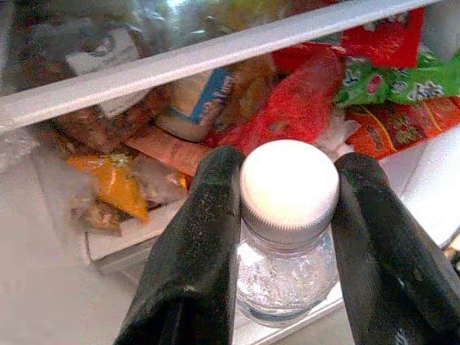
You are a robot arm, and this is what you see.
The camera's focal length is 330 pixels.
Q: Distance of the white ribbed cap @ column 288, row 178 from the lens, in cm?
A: 8.5 cm
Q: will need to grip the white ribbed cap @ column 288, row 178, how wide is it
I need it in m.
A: 0.024 m
